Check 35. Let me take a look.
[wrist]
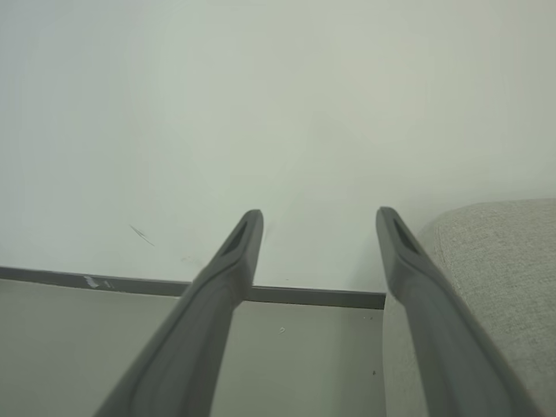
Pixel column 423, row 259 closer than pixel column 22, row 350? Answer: Yes.
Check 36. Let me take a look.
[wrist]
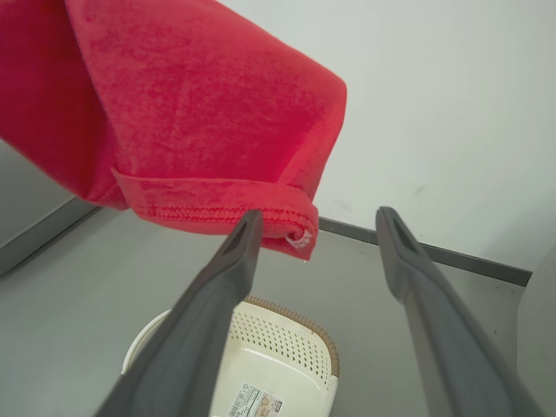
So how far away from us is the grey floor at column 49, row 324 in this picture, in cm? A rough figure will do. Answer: 67 centimetres.
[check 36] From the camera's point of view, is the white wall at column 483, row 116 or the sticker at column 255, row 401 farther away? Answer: The sticker.
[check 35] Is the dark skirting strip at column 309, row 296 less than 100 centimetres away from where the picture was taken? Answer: Yes.
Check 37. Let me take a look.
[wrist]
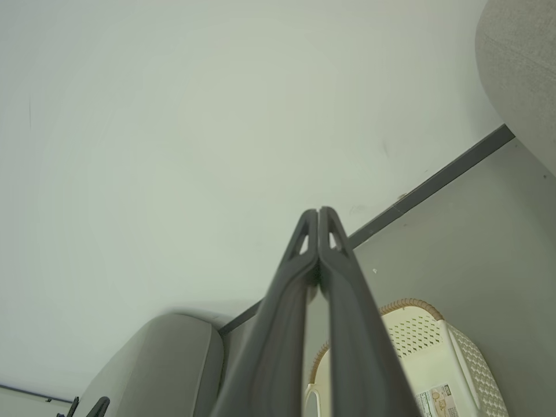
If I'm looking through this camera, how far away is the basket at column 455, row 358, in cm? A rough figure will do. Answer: 31 centimetres.
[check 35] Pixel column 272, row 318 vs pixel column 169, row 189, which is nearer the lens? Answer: Pixel column 169, row 189.
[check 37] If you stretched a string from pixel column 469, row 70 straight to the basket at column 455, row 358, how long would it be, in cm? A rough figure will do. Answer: 45 centimetres.
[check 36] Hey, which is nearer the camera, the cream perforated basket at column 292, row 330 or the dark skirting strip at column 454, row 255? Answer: The cream perforated basket.
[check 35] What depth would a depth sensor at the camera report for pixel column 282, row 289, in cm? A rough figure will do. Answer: 57 centimetres.
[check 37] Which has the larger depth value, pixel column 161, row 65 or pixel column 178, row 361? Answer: Pixel column 178, row 361.
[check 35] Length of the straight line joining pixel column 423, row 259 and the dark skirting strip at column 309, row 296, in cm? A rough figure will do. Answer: 51 centimetres.
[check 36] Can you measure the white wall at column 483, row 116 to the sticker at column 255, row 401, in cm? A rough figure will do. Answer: 58 centimetres.
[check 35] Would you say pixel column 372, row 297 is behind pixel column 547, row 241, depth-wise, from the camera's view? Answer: Yes.
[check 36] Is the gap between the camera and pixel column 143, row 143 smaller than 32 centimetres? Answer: Yes.
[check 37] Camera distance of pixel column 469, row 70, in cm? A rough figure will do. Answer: 45 centimetres.
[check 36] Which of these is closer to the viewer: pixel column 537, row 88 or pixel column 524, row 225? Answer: Pixel column 537, row 88.
